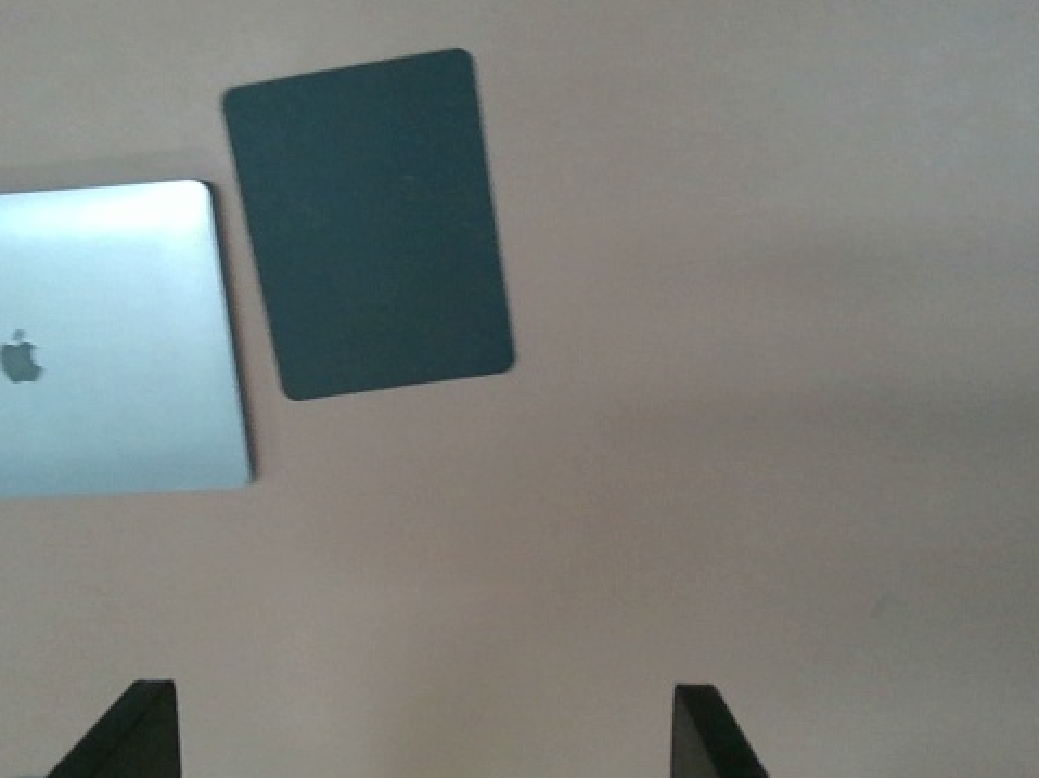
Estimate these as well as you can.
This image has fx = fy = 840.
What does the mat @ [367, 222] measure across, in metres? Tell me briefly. Edge to edge, the mat @ [367, 222] spans 0.161 metres.
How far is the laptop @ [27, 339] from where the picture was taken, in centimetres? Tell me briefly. The estimated depth of the laptop @ [27, 339] from the camera is 57.5 centimetres.
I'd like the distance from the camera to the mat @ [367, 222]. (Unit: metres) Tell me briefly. The distance between the lens and the mat @ [367, 222] is 0.549 metres.
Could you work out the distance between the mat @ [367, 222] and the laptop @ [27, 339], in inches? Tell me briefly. Straight-line distance, the mat @ [367, 222] to the laptop @ [27, 339]: 9.9 inches.
